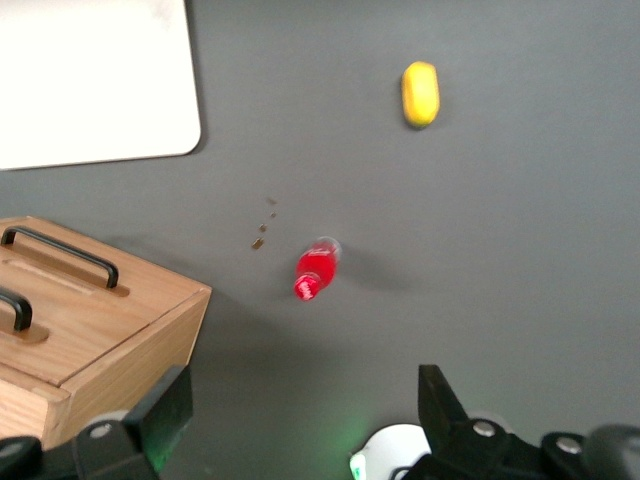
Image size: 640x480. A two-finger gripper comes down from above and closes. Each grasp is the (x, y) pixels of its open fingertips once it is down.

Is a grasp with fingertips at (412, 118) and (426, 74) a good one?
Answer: No

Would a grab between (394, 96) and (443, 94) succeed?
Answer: Yes

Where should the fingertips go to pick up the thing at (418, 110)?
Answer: [[397, 100], [441, 93]]

